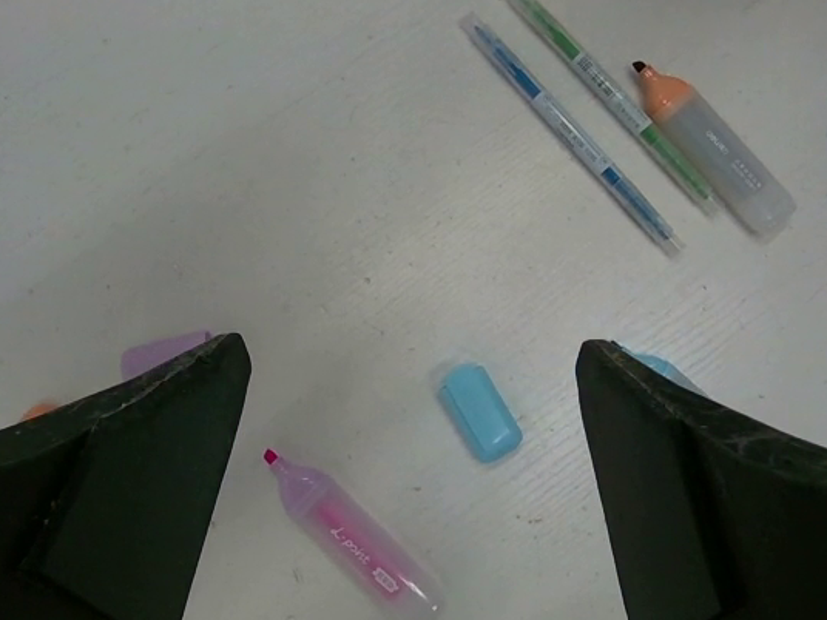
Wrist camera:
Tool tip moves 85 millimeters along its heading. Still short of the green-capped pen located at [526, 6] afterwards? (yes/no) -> yes
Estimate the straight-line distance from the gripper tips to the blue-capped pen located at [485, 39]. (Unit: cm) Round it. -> around 21 centimeters
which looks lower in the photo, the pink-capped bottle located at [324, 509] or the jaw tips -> the pink-capped bottle located at [324, 509]
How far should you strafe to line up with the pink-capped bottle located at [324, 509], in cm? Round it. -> left by 4 centimeters
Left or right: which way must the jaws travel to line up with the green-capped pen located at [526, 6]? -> right
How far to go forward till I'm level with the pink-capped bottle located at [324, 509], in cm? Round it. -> around 1 centimeter
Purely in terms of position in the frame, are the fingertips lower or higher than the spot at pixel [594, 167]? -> lower
